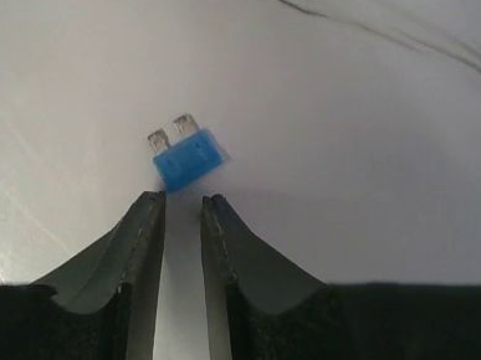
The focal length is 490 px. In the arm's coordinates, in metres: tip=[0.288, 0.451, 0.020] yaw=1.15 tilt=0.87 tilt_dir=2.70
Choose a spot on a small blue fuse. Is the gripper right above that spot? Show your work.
Small blue fuse: at (185, 160)
Going straight down, the gripper lands at: (172, 202)
Gap right in the image ≈ 0.004 m
Gap up in the image ≈ 0.013 m
Image right, in the arm's axes = (cos(yaw), sin(yaw)) = (cos(1.15), sin(1.15)) = (0.408, 0.913)
Image up, in the arm's axes = (-sin(yaw), cos(yaw)) = (-0.913, 0.408)
Move = gap right × image right + gap up × image up = 0.004 × (0.408, 0.913) + 0.013 × (-0.913, 0.408) = (-0.010, 0.009) m
Goal = tip + move = (0.288, 0.451) + (-0.010, 0.009) = (0.278, 0.460) m
Distance to move = √((-0.010)² + 0.009²) = 0.013 m
Lined up (within 0.02 m)? 0.013 < 0.02, so yes
